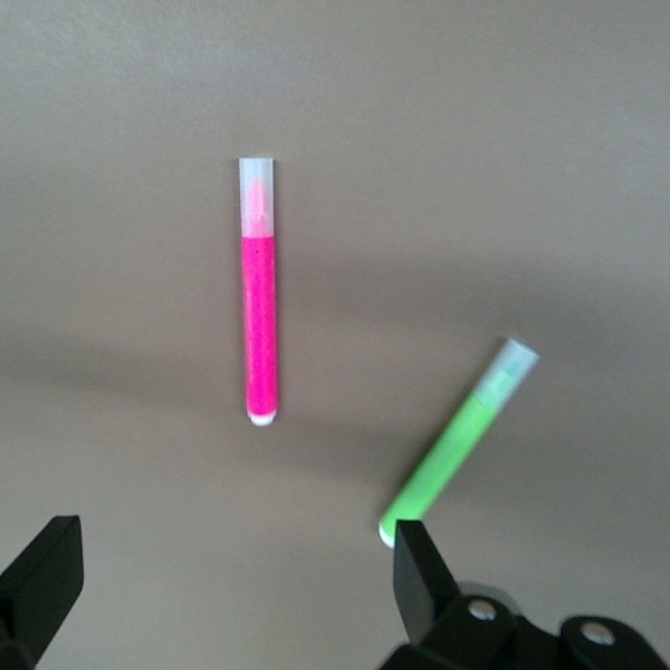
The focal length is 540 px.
the green pen near x=517, y=359 left/right of gripper: right
alignment offset from the gripper's centerline to the magenta pen near x=256, y=170 (mm; use signs: + is right and up): [1, 125]
forward distance from fingertips along the gripper's axis to the green pen near x=517, y=359 (mm): 106
hand-cam up/down offset from the gripper's centerline to the green pen near x=517, y=359 (mm; use signs: + is up): 37
approach-axis distance from fingertips to the magenta pen near x=256, y=170 (mm): 95
